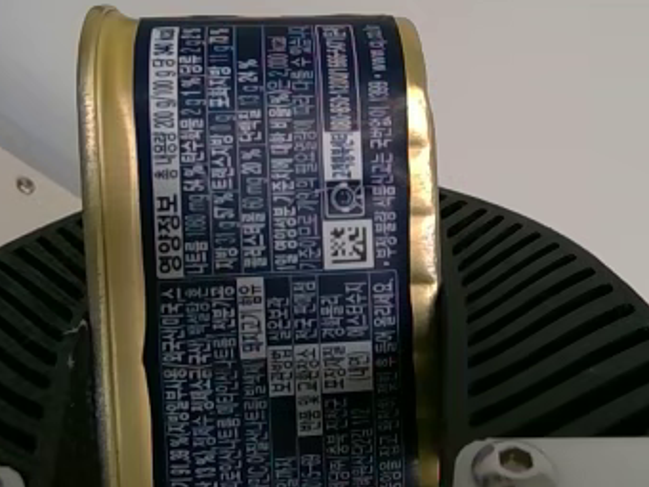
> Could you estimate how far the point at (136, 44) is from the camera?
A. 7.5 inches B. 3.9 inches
B.
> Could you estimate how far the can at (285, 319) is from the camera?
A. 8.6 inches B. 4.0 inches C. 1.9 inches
B.
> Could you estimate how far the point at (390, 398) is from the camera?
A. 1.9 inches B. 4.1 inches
B.
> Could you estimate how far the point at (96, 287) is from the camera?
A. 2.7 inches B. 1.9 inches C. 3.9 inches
C.
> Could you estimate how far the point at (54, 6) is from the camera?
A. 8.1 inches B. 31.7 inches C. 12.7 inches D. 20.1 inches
D.
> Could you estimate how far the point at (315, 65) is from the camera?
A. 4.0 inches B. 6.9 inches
A.
